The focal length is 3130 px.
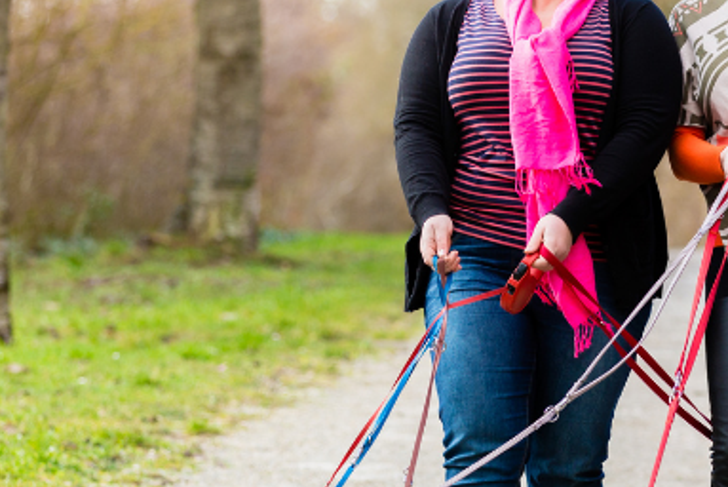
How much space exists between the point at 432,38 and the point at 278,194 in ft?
150

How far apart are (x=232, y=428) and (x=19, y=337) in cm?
488

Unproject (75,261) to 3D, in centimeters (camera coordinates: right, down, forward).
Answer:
(-300, 19, 3277)

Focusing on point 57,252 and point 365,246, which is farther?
point 365,246

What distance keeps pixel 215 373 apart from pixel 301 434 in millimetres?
3332

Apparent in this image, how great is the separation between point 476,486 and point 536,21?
1286 millimetres

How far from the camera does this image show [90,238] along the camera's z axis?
39524 millimetres

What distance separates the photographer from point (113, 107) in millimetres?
40882

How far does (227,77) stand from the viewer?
3420cm

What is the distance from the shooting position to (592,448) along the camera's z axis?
8661mm

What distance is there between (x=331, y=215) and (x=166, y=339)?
4107 centimetres

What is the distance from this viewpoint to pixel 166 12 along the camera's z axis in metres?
40.8

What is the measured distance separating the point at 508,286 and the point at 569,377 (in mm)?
388

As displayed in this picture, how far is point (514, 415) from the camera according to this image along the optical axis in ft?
28.2

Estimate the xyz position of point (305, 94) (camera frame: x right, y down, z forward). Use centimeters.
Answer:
(-98, -249, 5233)

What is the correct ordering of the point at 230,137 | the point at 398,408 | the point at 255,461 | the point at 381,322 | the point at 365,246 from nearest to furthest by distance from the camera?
the point at 255,461 → the point at 398,408 → the point at 381,322 → the point at 230,137 → the point at 365,246

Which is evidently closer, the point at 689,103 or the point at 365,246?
the point at 689,103

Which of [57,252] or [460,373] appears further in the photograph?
[57,252]

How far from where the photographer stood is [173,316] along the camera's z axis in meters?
24.4

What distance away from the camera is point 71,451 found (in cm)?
1494

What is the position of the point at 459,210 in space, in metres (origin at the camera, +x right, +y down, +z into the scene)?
(0.27, -0.09, 8.75)

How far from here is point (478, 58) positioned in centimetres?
856

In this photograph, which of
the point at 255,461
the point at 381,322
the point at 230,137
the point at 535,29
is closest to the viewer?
the point at 535,29
